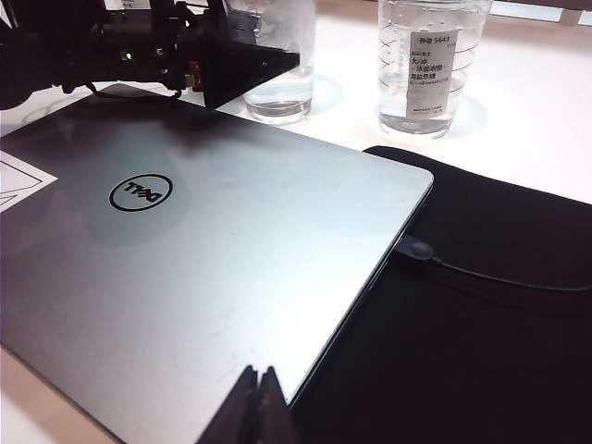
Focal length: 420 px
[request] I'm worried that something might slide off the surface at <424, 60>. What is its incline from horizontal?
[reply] around 87 deg
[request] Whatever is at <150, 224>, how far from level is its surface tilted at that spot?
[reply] around 1 deg
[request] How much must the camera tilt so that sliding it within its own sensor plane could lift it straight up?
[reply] around 42 deg
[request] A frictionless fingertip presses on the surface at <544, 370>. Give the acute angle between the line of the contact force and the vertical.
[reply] around 0 deg
